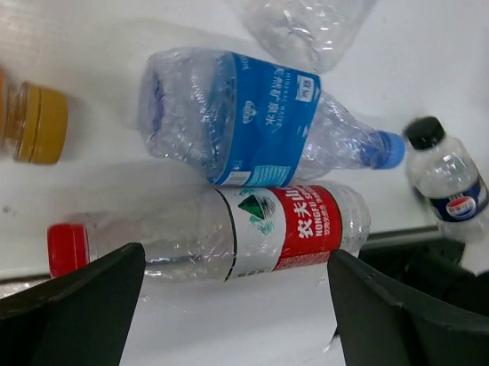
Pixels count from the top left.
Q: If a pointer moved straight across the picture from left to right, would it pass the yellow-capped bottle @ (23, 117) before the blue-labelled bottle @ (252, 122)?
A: yes
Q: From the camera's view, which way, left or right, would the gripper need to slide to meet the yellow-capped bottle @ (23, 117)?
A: left
